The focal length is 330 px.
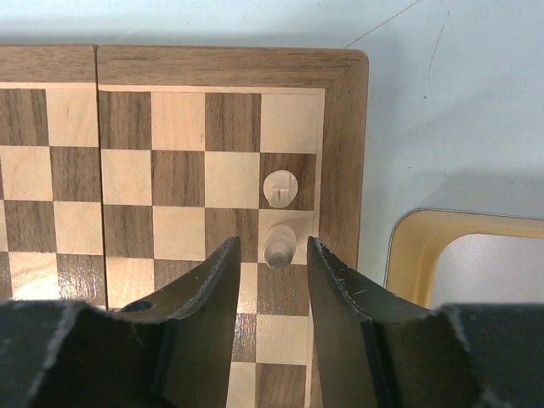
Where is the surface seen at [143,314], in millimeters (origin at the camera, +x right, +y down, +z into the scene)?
(-27, 22, 67)

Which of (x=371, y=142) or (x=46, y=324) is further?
(x=371, y=142)

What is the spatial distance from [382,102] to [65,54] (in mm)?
175

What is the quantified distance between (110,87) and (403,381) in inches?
7.37

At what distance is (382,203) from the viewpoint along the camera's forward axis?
0.658 ft

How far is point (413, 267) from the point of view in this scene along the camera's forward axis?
166 mm

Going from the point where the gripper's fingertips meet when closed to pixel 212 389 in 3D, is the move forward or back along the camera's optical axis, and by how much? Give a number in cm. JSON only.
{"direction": "back", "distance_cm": 6.4}

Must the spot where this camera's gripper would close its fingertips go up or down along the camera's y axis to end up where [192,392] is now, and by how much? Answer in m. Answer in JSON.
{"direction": "down", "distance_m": 0.024}

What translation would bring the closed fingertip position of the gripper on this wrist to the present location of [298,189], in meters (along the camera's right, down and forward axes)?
(0.013, -0.026, 0.028)

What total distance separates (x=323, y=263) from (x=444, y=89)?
5.71 inches

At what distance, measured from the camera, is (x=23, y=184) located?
184 mm

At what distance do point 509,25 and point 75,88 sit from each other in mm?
241

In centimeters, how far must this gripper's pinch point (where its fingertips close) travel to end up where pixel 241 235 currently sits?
3.7

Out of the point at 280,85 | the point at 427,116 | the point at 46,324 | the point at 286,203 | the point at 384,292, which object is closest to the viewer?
the point at 46,324

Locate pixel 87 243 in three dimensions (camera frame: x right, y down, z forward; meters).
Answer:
(-0.107, 0.021, 0.187)

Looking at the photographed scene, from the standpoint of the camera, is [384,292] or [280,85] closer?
[384,292]

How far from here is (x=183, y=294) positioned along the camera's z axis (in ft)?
0.27

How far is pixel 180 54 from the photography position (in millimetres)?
171

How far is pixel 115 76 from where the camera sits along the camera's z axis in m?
0.17

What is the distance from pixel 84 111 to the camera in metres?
0.18

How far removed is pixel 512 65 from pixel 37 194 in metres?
0.28

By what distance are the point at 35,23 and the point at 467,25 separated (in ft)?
0.82

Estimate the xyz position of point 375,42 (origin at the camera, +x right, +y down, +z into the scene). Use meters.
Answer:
(0.057, -0.093, 0.188)

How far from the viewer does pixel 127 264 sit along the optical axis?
0.19 m

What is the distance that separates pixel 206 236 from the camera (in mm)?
183

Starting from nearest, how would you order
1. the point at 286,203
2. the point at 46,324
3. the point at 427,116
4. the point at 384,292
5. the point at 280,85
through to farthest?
the point at 46,324, the point at 384,292, the point at 286,203, the point at 280,85, the point at 427,116

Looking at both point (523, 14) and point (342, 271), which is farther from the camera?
point (523, 14)
